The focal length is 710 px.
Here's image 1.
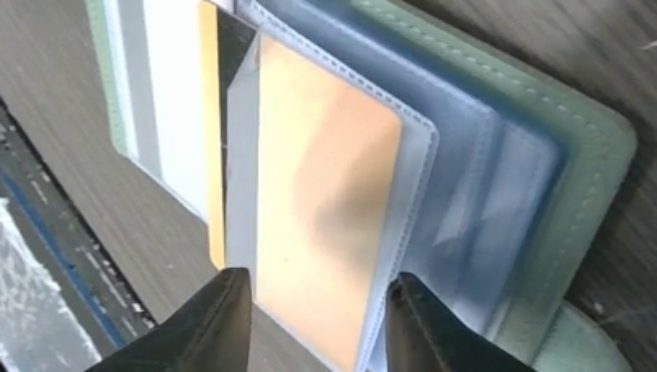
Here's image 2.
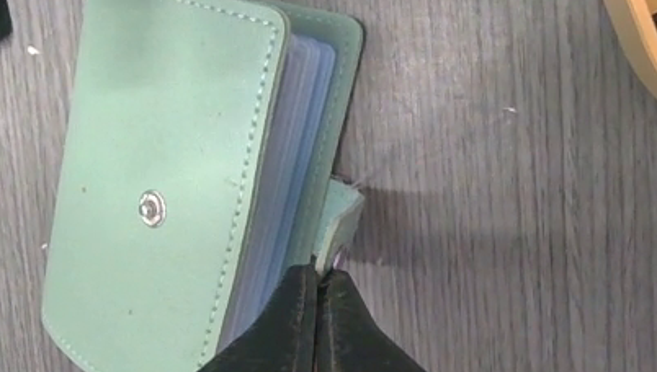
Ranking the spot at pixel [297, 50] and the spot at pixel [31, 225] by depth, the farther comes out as the spot at pixel [31, 225].
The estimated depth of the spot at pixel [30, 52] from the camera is 21.5 cm.
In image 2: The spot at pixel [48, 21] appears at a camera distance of 21.2 cm.
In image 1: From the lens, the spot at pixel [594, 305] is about 12.9 cm away.
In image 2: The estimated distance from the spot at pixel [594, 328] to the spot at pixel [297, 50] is 10.2 cm.
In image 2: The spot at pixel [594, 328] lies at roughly 18.0 cm from the camera.
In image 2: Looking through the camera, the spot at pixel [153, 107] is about 16.6 cm away.
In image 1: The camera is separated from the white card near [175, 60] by 18.1 cm.
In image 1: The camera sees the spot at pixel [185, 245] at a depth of 26.2 cm.
